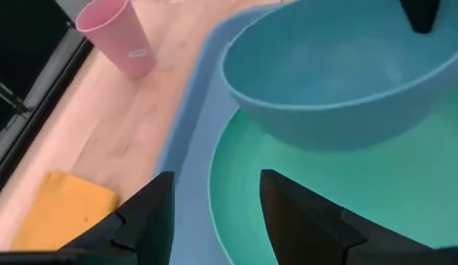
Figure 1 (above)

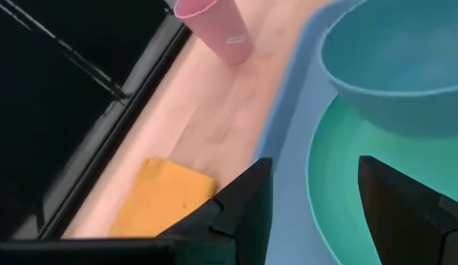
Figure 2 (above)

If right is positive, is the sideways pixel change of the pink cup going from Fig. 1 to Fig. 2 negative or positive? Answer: positive
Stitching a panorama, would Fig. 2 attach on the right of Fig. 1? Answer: no
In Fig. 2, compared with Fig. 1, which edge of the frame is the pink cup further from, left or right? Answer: left
